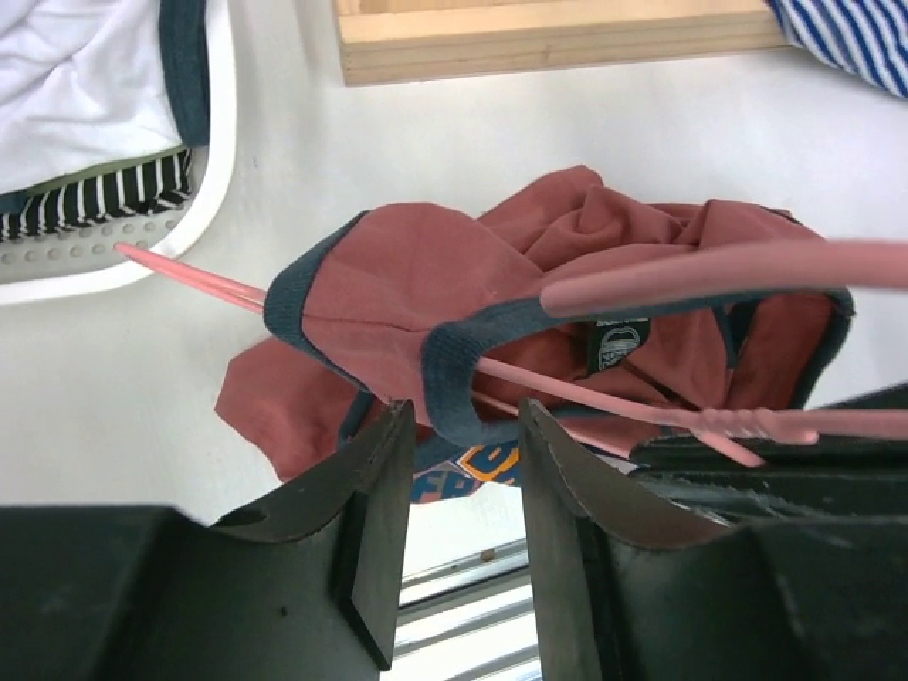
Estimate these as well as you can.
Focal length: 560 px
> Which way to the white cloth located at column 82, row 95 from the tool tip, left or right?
Left
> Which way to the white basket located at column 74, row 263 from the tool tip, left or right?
Left
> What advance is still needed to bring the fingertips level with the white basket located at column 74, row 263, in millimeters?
About 158 mm
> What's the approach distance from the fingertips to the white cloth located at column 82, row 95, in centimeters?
About 16.8 cm
